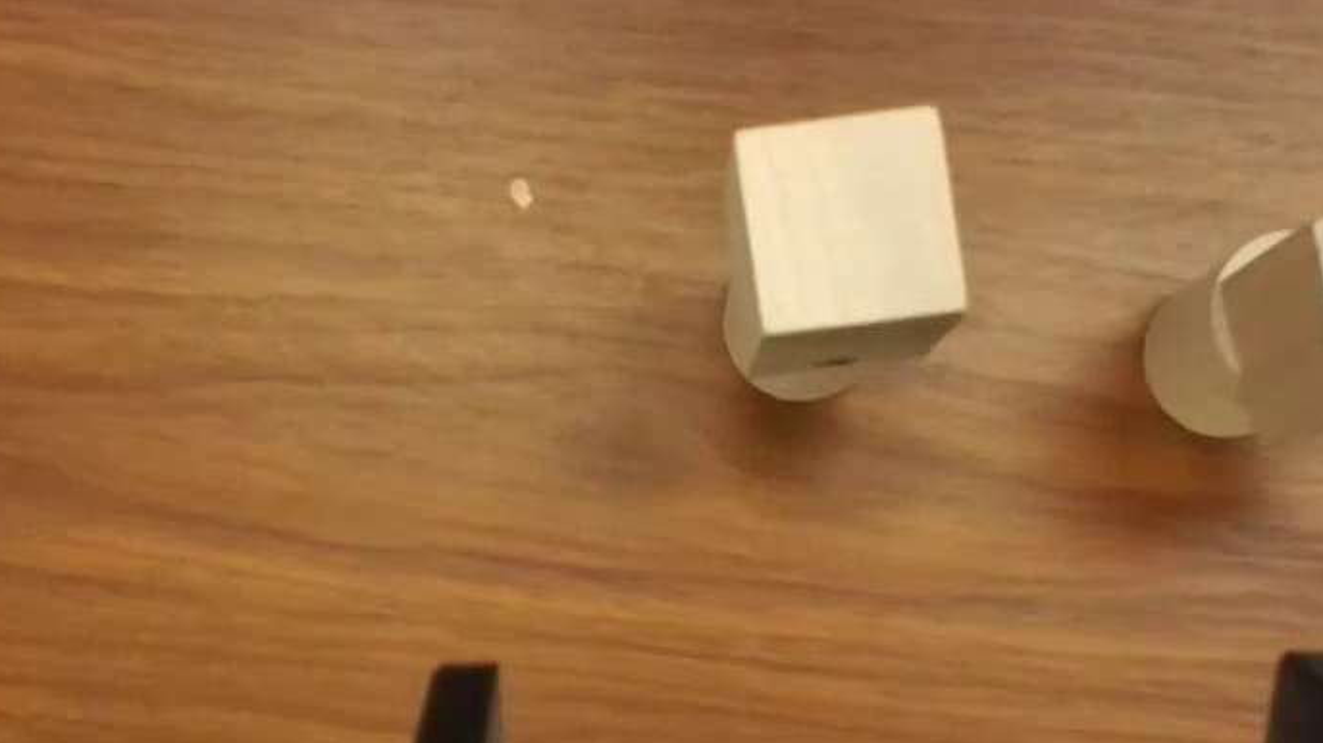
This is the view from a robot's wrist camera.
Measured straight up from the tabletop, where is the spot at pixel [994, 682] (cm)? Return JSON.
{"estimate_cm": 0.0}
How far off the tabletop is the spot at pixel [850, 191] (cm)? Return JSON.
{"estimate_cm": 6.1}
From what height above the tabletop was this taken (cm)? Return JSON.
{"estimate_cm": 25.9}
